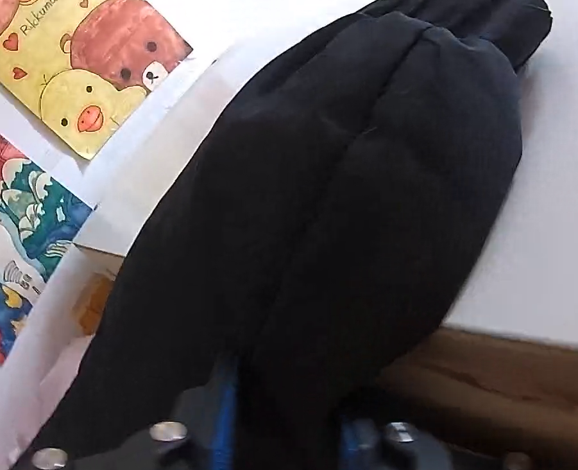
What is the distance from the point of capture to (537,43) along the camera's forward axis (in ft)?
0.347

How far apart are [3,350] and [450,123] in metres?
0.562

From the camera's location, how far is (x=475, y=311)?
0.265 feet

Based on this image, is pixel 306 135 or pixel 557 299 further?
pixel 306 135

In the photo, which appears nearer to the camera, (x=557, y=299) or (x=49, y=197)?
(x=557, y=299)

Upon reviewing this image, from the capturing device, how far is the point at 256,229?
0.357ft

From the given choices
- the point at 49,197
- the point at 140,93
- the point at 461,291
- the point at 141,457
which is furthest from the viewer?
the point at 140,93

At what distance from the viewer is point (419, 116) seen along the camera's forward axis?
0.088m

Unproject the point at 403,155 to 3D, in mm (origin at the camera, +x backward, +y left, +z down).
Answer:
(-87, -26, -18)

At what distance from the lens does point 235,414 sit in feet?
0.296

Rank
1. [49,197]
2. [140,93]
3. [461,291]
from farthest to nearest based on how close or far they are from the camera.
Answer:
[140,93], [49,197], [461,291]

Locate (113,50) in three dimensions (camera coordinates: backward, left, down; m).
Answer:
(-0.491, 0.253, -0.273)

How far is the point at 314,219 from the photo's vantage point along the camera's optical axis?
0.097m

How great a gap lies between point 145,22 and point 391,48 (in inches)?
22.08

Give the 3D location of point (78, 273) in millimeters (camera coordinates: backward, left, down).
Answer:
(-480, 285, 50)

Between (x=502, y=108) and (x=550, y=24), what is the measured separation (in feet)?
0.178

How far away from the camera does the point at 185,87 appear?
56.9cm

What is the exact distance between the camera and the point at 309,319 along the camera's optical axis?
0.093 metres

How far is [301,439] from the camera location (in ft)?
0.318

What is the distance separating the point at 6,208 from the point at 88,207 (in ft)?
0.386

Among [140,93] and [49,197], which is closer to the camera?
[49,197]
